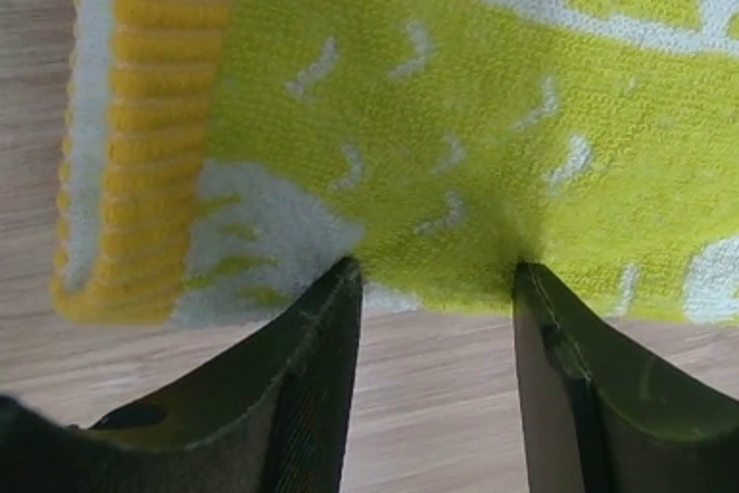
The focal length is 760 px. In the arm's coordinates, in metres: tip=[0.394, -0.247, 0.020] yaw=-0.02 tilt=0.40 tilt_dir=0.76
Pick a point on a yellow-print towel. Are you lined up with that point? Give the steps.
Yellow-print towel: at (674, 10)
Where the gripper would land: (439, 273)
Offset right in the image ≈ 0.041 m
Offset up in the image ≈ 0.052 m
Image right, in the arm's axes = (cos(yaw), sin(yaw)) = (cos(-0.02), sin(-0.02)) = (1.000, -0.020)
Image up, in the arm's axes = (-sin(yaw), cos(yaw)) = (0.020, 1.000)
Move = offset right × image right + offset up × image up = 0.041 × (1.000, -0.020) + 0.052 × (0.020, 1.000) = (0.042, 0.051) m
Target = tip + move = (0.394, -0.247) + (0.042, 0.051) = (0.436, -0.196) m
Distance to move = √(0.042² + 0.051²) = 0.066 m
Lined up (within 0.02 m)? 0.066 ≥ 0.02, so no
